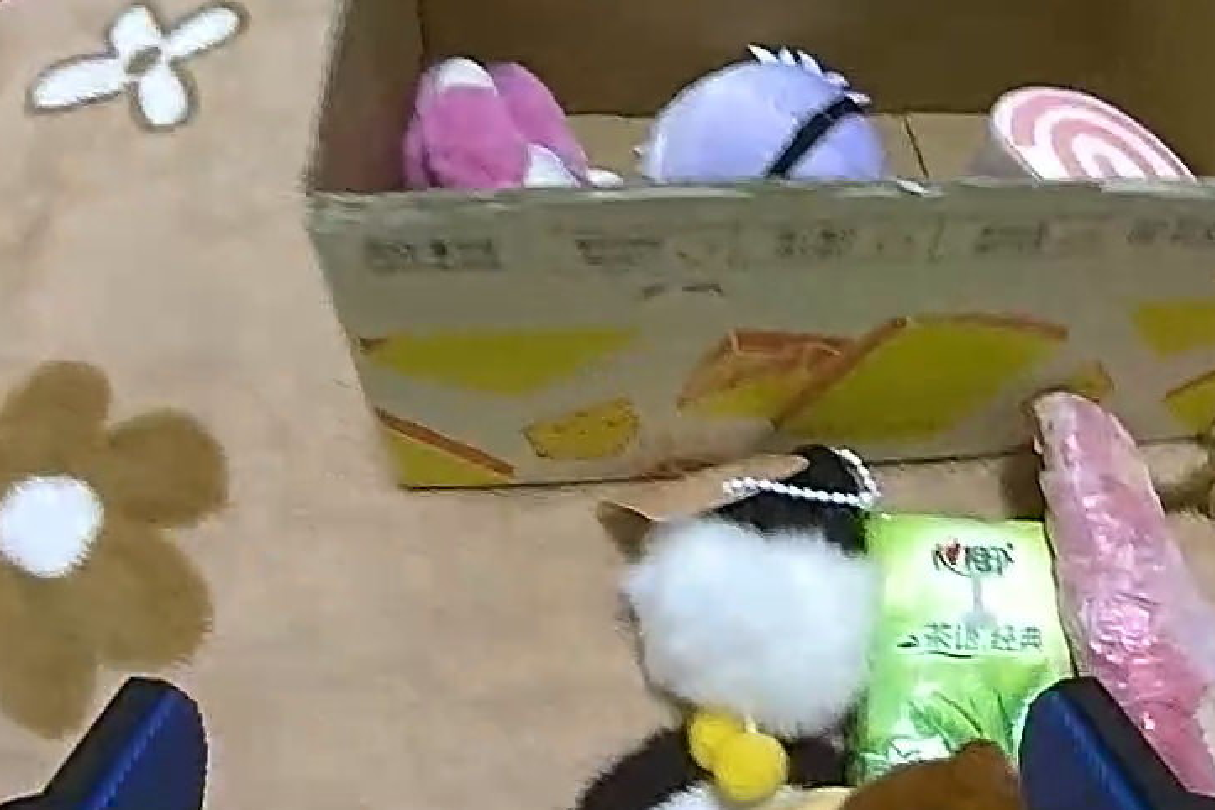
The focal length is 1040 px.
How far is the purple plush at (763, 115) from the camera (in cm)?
30.3
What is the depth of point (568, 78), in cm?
33.2
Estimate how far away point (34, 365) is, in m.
0.29
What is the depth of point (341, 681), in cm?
24.4
